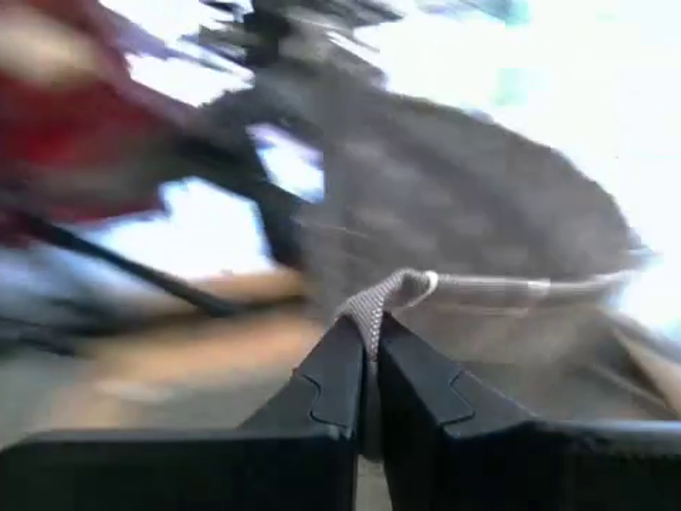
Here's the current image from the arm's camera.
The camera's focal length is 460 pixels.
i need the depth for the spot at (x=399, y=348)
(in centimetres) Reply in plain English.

Its depth is about 8.3 centimeters.

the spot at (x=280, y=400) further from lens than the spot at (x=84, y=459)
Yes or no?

yes

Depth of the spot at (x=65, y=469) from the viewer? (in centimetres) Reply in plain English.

Depth: 3.2 centimeters.

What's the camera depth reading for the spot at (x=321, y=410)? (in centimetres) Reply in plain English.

The camera is 6.1 centimeters from the spot at (x=321, y=410).

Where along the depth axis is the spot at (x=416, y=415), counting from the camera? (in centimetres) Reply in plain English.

About 6.8 centimeters.

